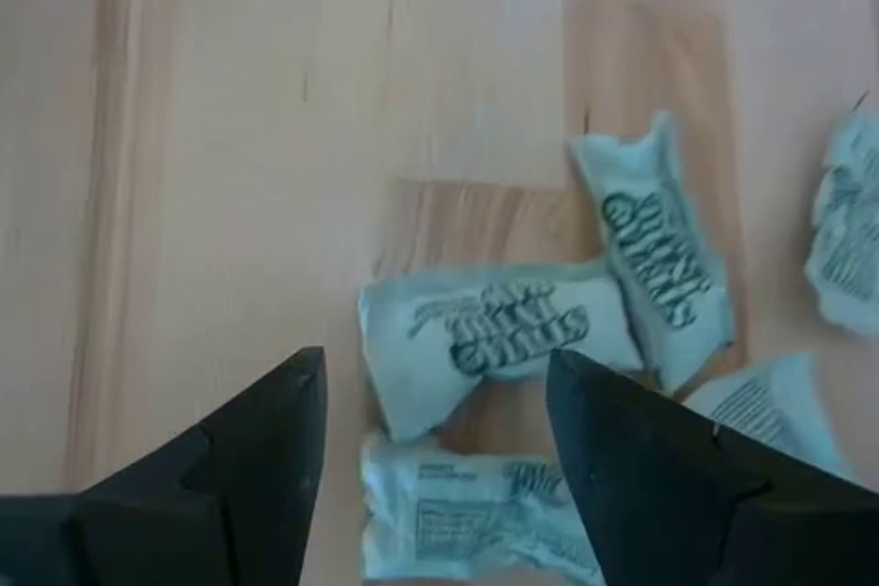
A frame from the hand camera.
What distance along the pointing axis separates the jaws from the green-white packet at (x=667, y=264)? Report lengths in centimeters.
2.5 centimeters.

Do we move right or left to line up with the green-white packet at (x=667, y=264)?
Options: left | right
right

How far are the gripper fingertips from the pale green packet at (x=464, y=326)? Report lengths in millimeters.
11 millimeters.

